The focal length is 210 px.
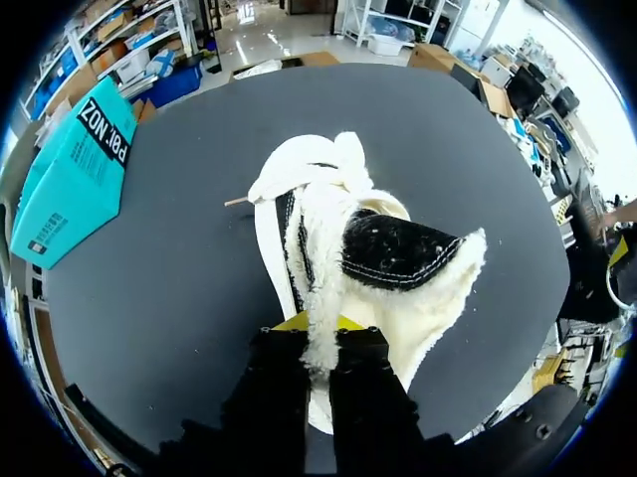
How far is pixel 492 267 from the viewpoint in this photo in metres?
0.208

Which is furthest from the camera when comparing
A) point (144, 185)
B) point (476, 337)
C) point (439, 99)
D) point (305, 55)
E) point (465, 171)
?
point (305, 55)

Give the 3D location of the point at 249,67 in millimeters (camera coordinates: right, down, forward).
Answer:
(-443, -1034, 949)

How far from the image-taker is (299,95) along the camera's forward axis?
283 mm

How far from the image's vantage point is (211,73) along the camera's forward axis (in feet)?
4.985

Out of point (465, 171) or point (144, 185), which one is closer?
point (144, 185)

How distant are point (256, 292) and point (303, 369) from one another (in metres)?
0.132

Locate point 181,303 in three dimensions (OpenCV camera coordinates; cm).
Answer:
(-14.3, 7.3, 17.3)

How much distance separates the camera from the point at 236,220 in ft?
0.679

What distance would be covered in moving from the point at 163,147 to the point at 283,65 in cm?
125.2

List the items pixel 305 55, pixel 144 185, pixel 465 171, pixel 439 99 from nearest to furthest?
pixel 144 185
pixel 465 171
pixel 439 99
pixel 305 55

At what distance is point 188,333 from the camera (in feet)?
0.538

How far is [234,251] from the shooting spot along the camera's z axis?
19.6 centimetres

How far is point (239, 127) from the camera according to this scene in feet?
0.828

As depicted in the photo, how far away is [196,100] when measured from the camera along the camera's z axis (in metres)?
0.279

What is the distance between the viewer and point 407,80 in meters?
0.340

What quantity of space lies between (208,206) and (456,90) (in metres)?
0.609

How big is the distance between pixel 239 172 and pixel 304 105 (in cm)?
14.6

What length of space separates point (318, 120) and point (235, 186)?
146 millimetres

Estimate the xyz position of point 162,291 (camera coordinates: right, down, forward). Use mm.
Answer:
(-171, 64, 175)

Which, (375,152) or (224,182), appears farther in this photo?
(375,152)

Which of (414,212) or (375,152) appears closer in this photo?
(414,212)

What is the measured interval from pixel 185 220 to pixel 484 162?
1.515 ft
